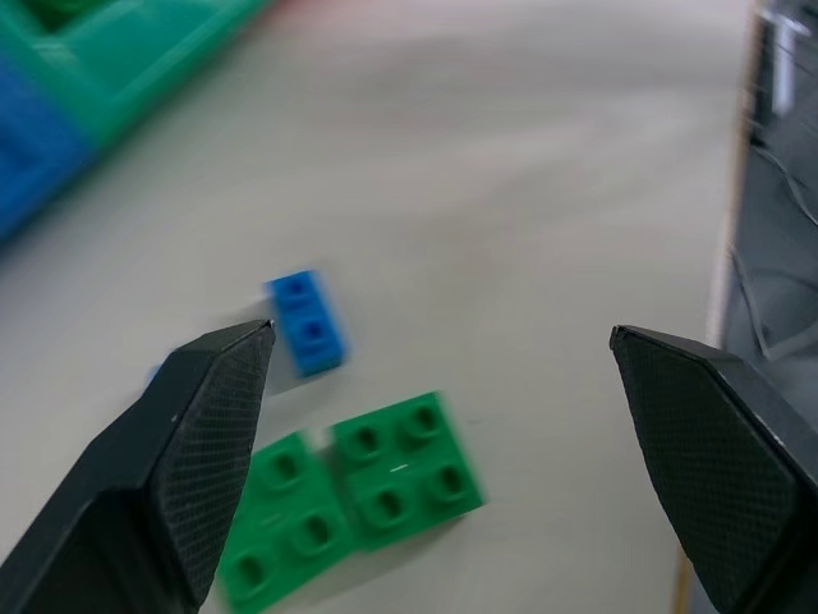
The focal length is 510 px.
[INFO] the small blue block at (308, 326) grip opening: 1.5 cm
